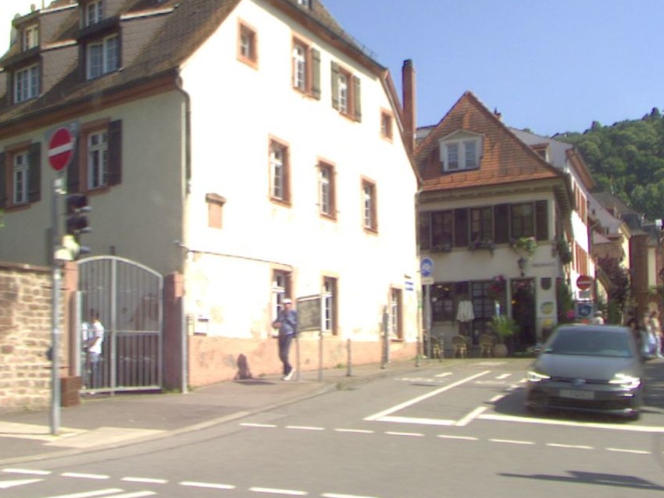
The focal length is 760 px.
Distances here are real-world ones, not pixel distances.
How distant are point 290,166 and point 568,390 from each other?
32.9 feet

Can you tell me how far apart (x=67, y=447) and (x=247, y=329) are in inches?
363

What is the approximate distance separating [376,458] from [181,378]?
770 cm

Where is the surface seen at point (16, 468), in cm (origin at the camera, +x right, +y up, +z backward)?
(-336, -224, -766)

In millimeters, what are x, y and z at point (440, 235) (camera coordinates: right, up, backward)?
(4530, 481, -33360)

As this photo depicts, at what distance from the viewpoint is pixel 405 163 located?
2678 centimetres

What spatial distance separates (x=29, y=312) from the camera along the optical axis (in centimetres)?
1241

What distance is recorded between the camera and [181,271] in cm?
1612

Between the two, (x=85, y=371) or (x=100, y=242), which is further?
(x=100, y=242)

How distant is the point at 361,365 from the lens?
74.0 ft

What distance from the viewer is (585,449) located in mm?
10184

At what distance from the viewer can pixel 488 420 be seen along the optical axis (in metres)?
12.3

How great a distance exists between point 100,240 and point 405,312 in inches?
458

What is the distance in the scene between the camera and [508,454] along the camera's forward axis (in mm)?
9576

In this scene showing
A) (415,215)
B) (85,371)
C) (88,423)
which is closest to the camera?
(88,423)

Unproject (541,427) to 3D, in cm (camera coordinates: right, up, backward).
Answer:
(314, -261, -1180)

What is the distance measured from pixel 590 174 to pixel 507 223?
925 inches

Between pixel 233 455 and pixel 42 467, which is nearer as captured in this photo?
pixel 42 467

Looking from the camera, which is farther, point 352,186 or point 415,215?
point 415,215

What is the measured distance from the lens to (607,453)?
9963 millimetres

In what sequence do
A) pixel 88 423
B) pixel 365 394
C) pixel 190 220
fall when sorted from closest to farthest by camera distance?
pixel 88 423 < pixel 365 394 < pixel 190 220

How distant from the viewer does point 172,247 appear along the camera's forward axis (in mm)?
16294

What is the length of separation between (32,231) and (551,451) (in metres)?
14.0
